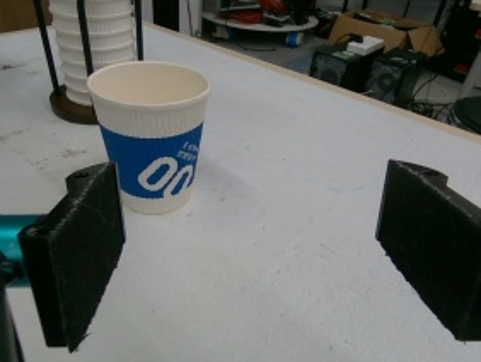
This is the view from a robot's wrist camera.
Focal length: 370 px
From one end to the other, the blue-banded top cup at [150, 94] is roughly 10.9 cm.
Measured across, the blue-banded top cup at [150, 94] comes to 6.4 cm.
